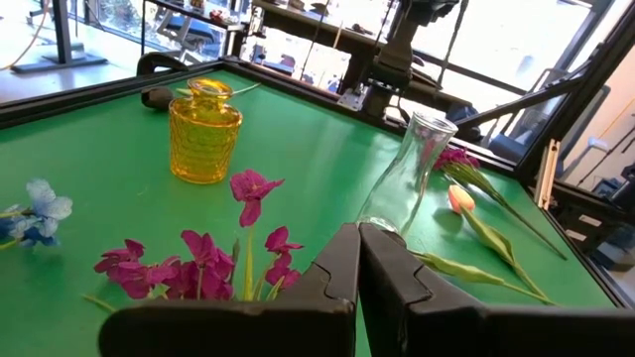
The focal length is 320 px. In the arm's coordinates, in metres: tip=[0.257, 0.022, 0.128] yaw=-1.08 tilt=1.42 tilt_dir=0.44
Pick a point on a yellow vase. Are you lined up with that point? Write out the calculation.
Yellow vase: at (205, 120)
Spot straight below the gripper: below the picture
Error right in the picture ~ -0.111 m
Error up in the picture ~ 0.226 m
Picture right, in the arm's axes = (cos(yaw), sin(yaw)) = (cos(-1.08), sin(-1.08)) = (0.471, -0.882)
Picture up, in the arm's axes = (-sin(yaw), cos(yaw)) = (0.882, 0.471)
Move = error right * picture right + error up * picture up = -0.111 * (0.471, -0.882) + 0.226 * (0.882, 0.471) = (0.147, 0.204) m
New position = tip + move = (0.257, 0.022) + (0.147, 0.204) = (0.404, 0.226) m
Distance to move = sqrt(0.147**2 + 0.204**2) = 0.251 m
Lined up (within 0.02 m)? 0.251 >= 0.02, so no
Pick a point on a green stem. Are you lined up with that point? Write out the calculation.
Green stem: at (261, 281)
Spot straight below the gripper: below the picture
Error right in the picture ~ -0.018 m
Error up in the picture ~ 0.094 m
Picture right, in the arm's axes = (cos(yaw), sin(yaw)) = (cos(-1.08), sin(-1.08)) = (0.471, -0.882)
Picture up, in the arm's axes = (-sin(yaw), cos(yaw)) = (0.882, 0.471)
Move = error right * picture right + error up * picture up = -0.018 * (0.471, -0.882) + 0.094 * (0.882, 0.471) = (0.074, 0.060) m
New position = tip + move = (0.257, 0.022) + (0.074, 0.060) = (0.331, 0.082) m
Distance to move = sqrt(0.074**2 + 0.060**2) = 0.095 m
Lined up (within 0.02 m)? 0.095 >= 0.02, so no
